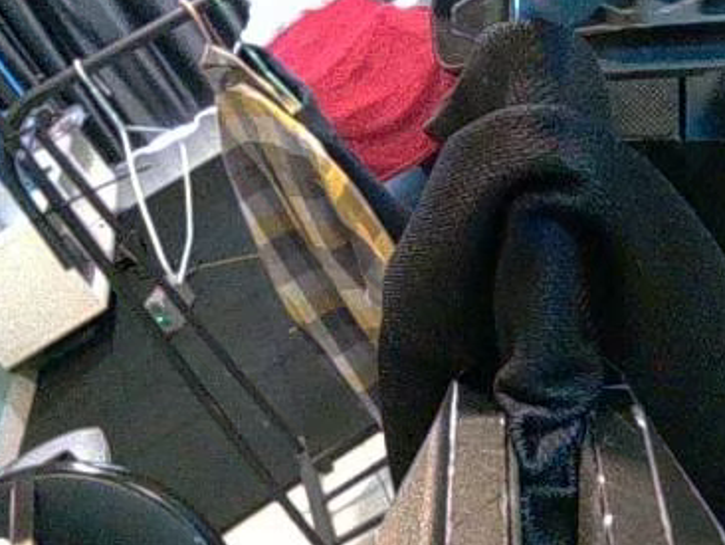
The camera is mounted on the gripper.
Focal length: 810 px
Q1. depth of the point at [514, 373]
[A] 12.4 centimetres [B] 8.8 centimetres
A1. [B] 8.8 centimetres

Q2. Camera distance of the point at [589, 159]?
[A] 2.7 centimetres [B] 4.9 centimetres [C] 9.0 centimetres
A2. [C] 9.0 centimetres

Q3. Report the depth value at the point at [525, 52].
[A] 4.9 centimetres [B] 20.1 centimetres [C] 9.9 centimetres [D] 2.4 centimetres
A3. [C] 9.9 centimetres

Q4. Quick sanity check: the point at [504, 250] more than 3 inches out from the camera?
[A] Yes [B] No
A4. [A] Yes

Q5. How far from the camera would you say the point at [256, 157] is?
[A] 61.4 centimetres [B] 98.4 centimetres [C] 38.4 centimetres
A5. [B] 98.4 centimetres

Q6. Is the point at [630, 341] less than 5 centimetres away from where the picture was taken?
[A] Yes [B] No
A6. [B] No

